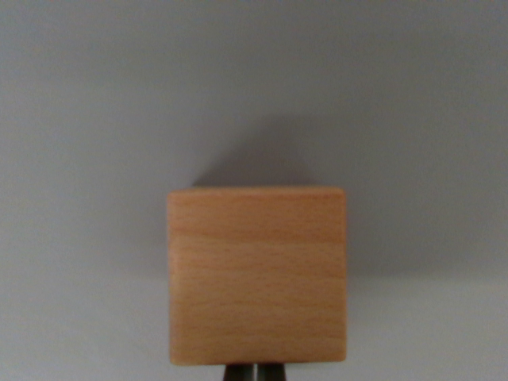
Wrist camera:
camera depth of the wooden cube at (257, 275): 12 cm
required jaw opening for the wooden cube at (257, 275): 4 cm
